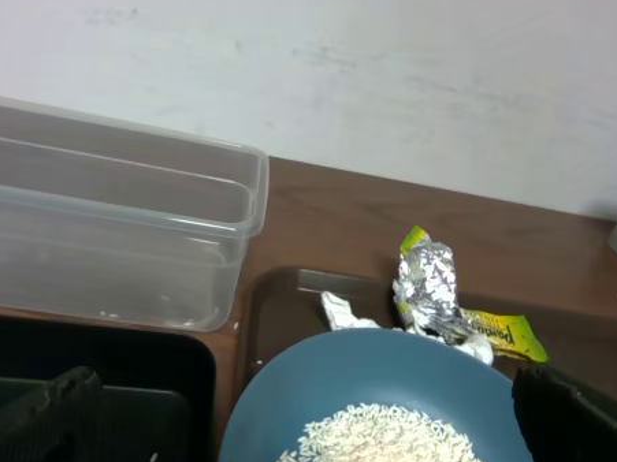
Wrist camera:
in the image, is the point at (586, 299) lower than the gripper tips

No.

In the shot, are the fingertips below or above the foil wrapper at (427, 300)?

Below.

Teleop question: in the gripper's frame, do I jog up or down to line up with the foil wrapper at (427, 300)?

Down.

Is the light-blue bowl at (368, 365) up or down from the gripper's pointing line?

Down.

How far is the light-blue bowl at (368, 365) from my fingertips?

20.4 centimeters.

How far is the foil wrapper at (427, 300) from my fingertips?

28.4 centimeters.

